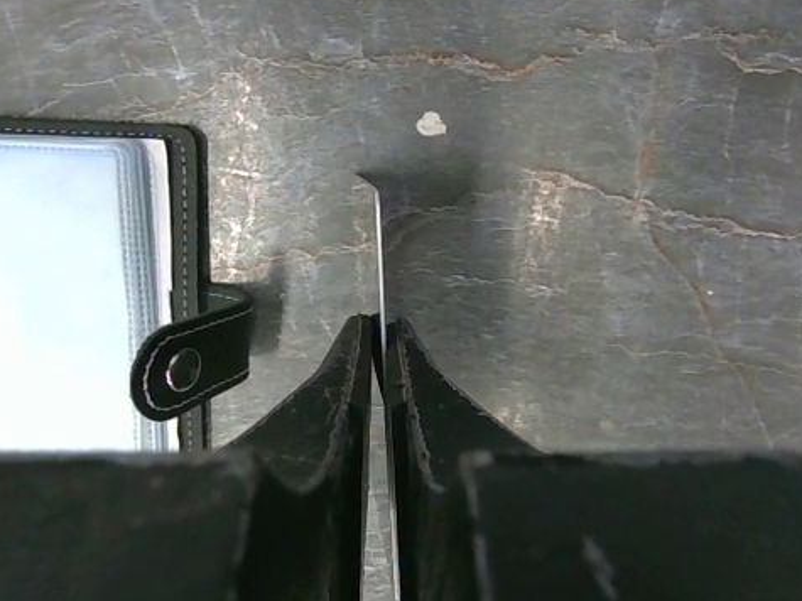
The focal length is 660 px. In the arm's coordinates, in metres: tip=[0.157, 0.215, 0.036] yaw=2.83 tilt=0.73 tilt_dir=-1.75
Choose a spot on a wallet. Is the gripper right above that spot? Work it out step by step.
Wallet: pixel (31, 254)
Going straight down, the gripper lands at: (390, 305)
Offset right in the picture ≈ -0.101 m
Offset up in the picture ≈ 0.013 m
Picture right, in the arm's axes = (cos(yaw), sin(yaw)) = (cos(2.83), sin(2.83)) = (-0.952, 0.307)
Picture up, in the arm's axes = (-sin(yaw), cos(yaw)) = (-0.307, -0.952)
Move = offset right · picture right + offset up · picture up = -0.101 · (-0.952, 0.307) + 0.013 · (-0.307, -0.952) = (0.092, -0.043) m
New position = tip + move = (0.157, 0.215) + (0.092, -0.043) = (0.249, 0.172) m
Length of the move = √(0.092² + (-0.043)²) = 0.102 m
Lined up (within 0.02 m)? 0.102 ≥ 0.02, so no
